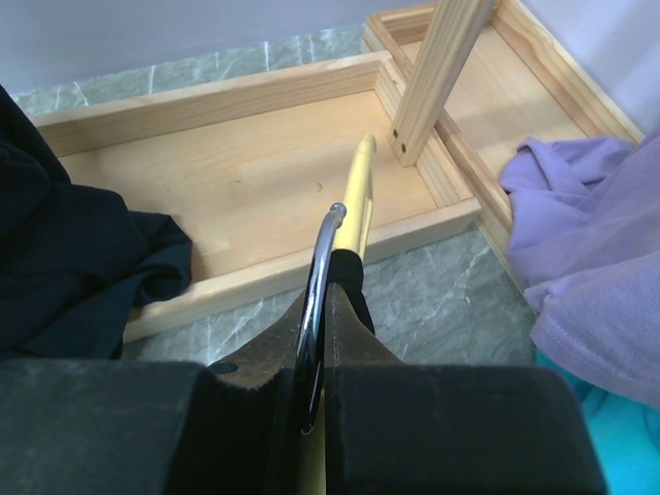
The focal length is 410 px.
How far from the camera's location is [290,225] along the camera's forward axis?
42.9cm

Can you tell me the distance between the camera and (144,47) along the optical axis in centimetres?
49.1

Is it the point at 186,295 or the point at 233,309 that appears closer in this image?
the point at 186,295

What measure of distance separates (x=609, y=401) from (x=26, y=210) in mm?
461

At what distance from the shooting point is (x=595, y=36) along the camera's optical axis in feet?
1.673

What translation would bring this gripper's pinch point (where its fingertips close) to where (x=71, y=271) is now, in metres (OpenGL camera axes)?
(-0.190, -0.001, -0.145)

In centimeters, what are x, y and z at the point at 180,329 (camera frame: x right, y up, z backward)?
(-14.6, -7.8, -37.6)

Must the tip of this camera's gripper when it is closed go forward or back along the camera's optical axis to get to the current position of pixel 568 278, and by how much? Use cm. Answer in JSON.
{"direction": "forward", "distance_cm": 6.6}

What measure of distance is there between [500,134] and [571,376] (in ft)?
1.010

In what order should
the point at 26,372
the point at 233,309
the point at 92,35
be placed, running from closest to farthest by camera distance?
the point at 26,372 < the point at 233,309 < the point at 92,35

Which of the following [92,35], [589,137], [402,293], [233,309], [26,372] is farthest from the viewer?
[589,137]

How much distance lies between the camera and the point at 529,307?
0.428 m

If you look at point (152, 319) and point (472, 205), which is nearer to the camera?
point (152, 319)

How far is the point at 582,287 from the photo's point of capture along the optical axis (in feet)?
0.634

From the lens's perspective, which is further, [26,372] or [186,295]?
[186,295]

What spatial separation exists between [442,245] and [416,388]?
429 millimetres

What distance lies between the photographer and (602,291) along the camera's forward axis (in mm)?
177

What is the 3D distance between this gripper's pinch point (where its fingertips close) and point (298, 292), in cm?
26.0

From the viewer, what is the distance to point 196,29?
49.9 centimetres

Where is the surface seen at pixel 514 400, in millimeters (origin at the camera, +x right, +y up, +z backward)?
(14, -12, -32)

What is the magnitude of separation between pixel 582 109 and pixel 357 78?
0.302 metres

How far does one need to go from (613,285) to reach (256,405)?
181 mm

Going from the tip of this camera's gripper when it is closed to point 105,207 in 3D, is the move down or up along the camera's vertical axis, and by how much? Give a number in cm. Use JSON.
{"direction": "up", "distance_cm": 4.9}

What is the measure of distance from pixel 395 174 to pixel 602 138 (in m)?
0.258

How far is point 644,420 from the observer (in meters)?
0.324

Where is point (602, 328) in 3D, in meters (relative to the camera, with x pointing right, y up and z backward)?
(0.118, -0.037, -0.179)

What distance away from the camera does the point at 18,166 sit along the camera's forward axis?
0.849ft
